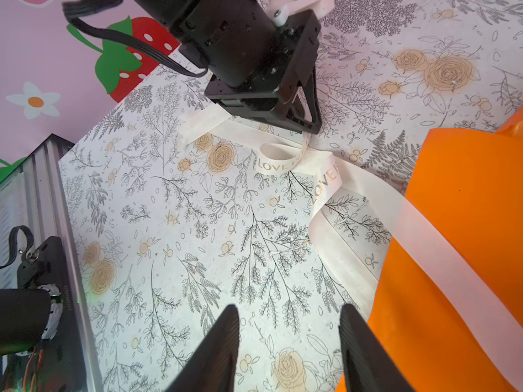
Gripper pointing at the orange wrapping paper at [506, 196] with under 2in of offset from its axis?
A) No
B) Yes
A

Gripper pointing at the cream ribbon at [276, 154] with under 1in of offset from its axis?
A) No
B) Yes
B

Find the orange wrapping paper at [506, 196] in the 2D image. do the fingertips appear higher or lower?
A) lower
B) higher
A

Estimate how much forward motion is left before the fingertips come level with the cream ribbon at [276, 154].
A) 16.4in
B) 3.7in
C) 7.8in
C

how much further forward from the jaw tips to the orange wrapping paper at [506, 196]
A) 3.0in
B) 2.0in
A

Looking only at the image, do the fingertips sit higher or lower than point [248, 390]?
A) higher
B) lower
A

